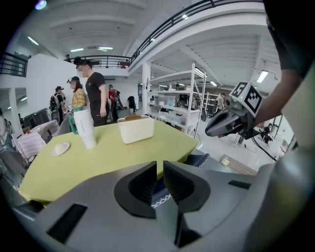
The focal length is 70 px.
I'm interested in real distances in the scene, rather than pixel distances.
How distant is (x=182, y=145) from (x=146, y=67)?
320.7 centimetres

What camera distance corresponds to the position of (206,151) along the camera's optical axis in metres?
1.830

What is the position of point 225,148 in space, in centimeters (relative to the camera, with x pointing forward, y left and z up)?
(187.0, -218.9, -79.2)

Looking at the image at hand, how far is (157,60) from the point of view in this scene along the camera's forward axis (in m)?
2.700

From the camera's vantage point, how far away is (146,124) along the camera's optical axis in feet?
1.432

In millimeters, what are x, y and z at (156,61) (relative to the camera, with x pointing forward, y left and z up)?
(2804, 80, 2920)

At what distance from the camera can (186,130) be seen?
5.523ft

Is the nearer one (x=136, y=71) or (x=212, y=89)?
(x=136, y=71)

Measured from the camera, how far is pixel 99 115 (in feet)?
3.140

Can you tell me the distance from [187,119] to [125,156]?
1.492 metres

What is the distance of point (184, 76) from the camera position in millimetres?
1667

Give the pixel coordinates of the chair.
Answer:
(197, 160)

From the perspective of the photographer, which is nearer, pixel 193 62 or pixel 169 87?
pixel 169 87

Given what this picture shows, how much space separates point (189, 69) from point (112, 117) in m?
4.525

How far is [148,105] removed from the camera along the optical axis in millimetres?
3115

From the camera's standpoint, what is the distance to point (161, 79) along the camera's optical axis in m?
2.218

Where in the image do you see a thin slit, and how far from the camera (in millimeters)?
[132,117], 483 millimeters

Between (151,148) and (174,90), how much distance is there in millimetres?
2118

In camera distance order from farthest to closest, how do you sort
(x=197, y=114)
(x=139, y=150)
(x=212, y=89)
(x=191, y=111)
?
(x=212, y=89), (x=197, y=114), (x=191, y=111), (x=139, y=150)
